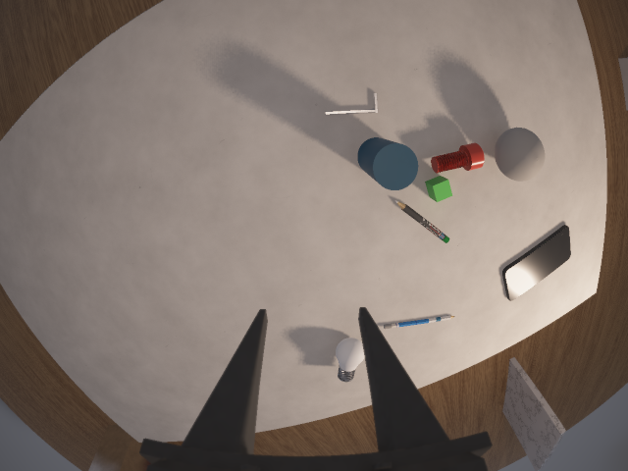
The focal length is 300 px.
how much to move the arm left or right and up or down so it lines up with the cylinder
(in centimeters) Answer: right: 7.0 centimeters; up: 2.2 centimeters
How far past the fingertips, in the pointing direction, is the pencil at [423, 222] (centimeters)? Answer: 21.8 centimeters
Is the pencil at [417, 322] on the gripper's right or left side? Answer: right
Which way should you move, and how far in each direction, so you point directly at the bolt (centimeters)? Answer: right: 17.1 centimeters; up: 1.6 centimeters
Question for the scene: gripper goes 30 centimeters ahead in its facing direction — is the pencil at [417, 322] still beyond it? Answer: nope
According to the camera on the gripper, do we move up or down to point at the pencil at [417, 322]? Answer: down
The bulb — how far ahead of the fingertips along the approach axis (centimeters)? Answer: 15.9 centimeters
Which is closer to your fingertips, the ball or the block? Answer: the block
